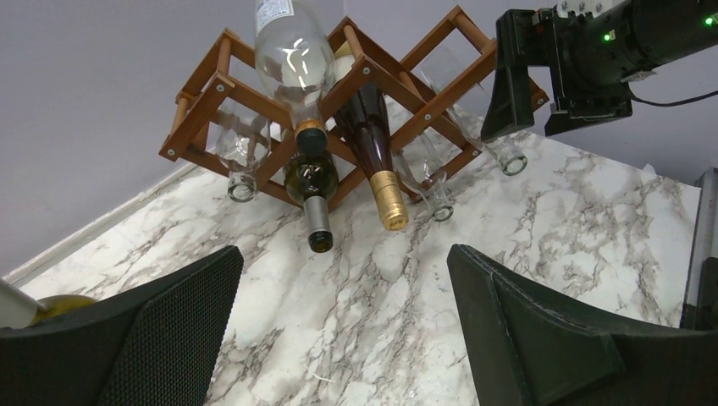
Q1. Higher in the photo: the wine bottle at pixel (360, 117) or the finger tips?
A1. The wine bottle at pixel (360, 117).

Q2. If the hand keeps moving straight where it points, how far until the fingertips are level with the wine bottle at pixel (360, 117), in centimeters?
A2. About 28.9 cm.

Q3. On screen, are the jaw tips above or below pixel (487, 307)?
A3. Above.

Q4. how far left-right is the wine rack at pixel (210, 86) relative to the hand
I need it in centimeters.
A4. 14.7 cm left.

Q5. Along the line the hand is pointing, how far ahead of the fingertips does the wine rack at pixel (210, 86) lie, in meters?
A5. About 0.257 m.

